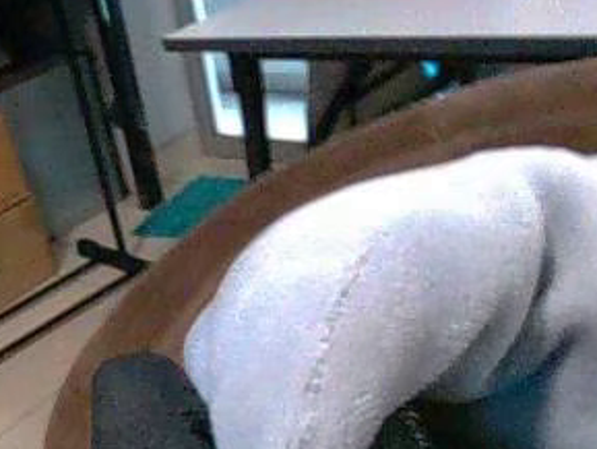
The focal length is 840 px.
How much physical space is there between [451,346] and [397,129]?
0.60m

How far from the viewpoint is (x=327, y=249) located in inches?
2.84

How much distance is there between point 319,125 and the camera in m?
1.03

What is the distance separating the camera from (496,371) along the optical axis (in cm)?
8.6

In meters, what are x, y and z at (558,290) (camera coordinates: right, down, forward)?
(0.026, 0.007, 0.089)

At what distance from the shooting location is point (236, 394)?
67 mm

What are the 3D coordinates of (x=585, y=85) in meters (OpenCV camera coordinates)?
(0.194, -0.092, 0.620)

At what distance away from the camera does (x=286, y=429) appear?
6.2 centimetres

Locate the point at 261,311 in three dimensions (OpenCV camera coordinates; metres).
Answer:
(-0.003, 0.007, 0.069)

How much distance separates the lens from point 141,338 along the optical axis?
1.977 feet

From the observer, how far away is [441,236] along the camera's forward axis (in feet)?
0.26

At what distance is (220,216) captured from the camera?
2.170 feet

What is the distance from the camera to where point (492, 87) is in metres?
0.66
